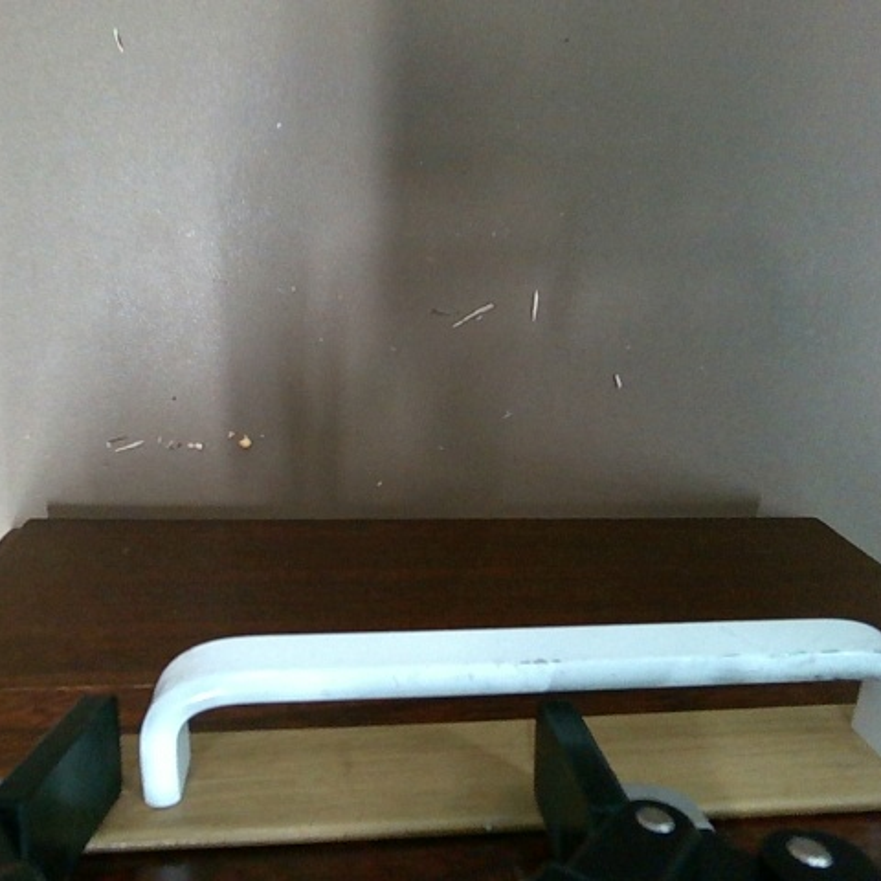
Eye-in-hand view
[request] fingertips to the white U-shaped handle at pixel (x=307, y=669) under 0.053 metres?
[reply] Yep
